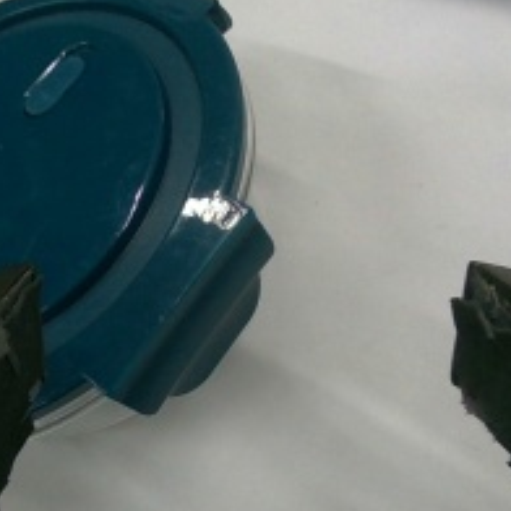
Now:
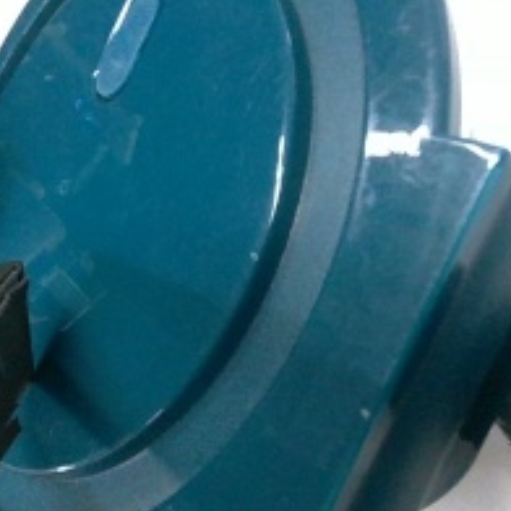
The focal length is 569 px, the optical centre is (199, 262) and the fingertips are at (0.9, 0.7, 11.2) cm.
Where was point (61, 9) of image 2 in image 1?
out of view
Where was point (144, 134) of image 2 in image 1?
[56, 149]
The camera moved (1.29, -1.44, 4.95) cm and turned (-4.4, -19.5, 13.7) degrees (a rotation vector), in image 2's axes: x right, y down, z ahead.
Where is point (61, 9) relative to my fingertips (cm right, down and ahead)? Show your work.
In image 1: out of view, so can't triangulate
Estimated depth: about 12.9 cm
Right of the camera = (x - centre x) * depth / focal length = (61 - 199) * 12.9 / 569 = -3.1 cm
Down from the camera = (y - centre y) * depth / focal length = (9 - 262) * 12.9 / 569 = -5.7 cm
From the fingertips = (right, down, depth) - fingertips = (-3.1, -5.7, 12.9) - (0.9, 0.7, 11.2) = (-4.0, -6.4, 1.7) cm
Between the fingers? no
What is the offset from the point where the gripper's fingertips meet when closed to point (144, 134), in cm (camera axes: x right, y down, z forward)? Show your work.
In image 1: (56, 149)
Lens distortion: small
With the camera's turn undone = (56, 149) rotated by (4.4, 19.5, -13.7) degrees = (223, 121)
Disparity in x = 223 - 144 = 79 px
Pixels from centre = 223 - 199 = 24 px
Depth = (focal length * move right - pixels from centre * move ahead) / disparity = (569 * 1.29 - 24 * 4.95) / 79 = (734.01 - 118.8) / 79 = 615.21 / 79 = 7.8 cm
Right of the camera = (x - centre x) * depth / focal length = (144 - 199) * 7.8 / 569 = -0.8 cm
Down from the camera = (y - centre y) * depth / focal length = (134 - 262) * 7.8 / 569 = -1.8 cm
From the fingertips = (right, down, depth) - fingertips = (-0.8, -1.8, 7.8) - (0.9, 0.7, 11.2) = (-1.7, -2.5, -3.4) cm
Between the fingers? no
